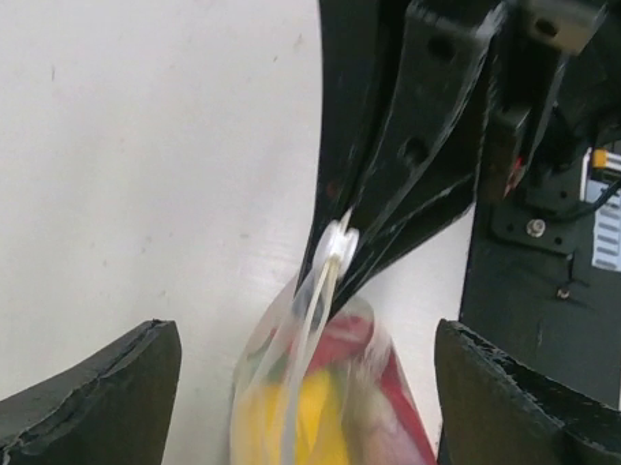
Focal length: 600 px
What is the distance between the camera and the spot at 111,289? around 41.6 centimetres
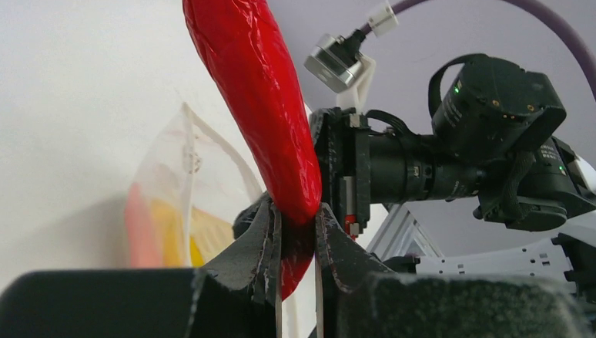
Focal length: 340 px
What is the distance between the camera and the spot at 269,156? around 11.4 centimetres
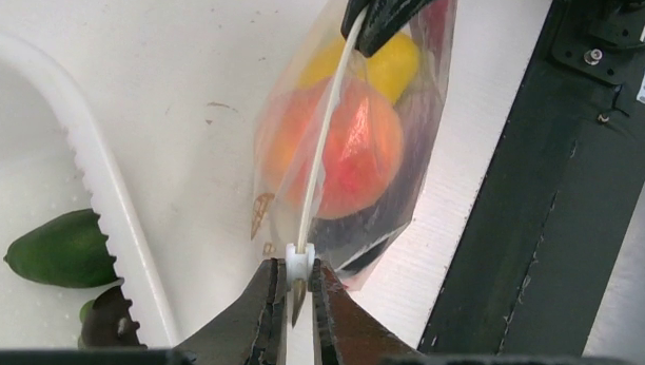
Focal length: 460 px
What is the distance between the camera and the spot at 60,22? around 39.9 centimetres
